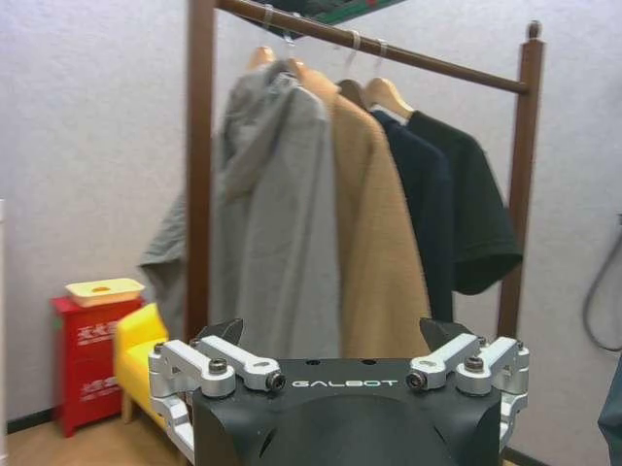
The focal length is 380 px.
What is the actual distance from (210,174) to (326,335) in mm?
227

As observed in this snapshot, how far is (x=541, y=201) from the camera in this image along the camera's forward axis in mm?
1383

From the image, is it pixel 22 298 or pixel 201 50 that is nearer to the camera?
pixel 201 50

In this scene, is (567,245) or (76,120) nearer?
(567,245)

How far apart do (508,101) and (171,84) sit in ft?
4.808

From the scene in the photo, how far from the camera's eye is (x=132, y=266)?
180.8 cm

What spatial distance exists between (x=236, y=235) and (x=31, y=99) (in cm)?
152.6

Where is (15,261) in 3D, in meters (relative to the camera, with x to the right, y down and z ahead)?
(-1.079, 0.081, 1.377)

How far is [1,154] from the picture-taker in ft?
5.003

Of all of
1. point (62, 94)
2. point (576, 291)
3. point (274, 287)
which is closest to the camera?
point (274, 287)

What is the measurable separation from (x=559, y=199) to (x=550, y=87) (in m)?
0.397

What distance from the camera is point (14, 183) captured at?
1.489 meters

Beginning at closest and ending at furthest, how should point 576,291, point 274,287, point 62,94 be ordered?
point 274,287, point 576,291, point 62,94

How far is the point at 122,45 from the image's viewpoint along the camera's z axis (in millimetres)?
1649

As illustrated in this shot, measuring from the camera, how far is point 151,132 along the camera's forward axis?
1765mm

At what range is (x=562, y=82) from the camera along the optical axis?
132.3 centimetres

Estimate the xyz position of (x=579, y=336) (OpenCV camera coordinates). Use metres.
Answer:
(0.934, 0.341, 1.334)

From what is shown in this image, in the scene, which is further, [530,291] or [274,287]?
[530,291]

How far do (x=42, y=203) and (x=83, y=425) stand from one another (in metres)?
0.888

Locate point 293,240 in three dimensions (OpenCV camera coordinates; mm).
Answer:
(-21, 1, 394)

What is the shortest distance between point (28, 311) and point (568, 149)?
203.4 centimetres

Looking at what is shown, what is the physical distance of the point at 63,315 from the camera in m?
1.348

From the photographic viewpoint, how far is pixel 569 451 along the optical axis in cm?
137.6
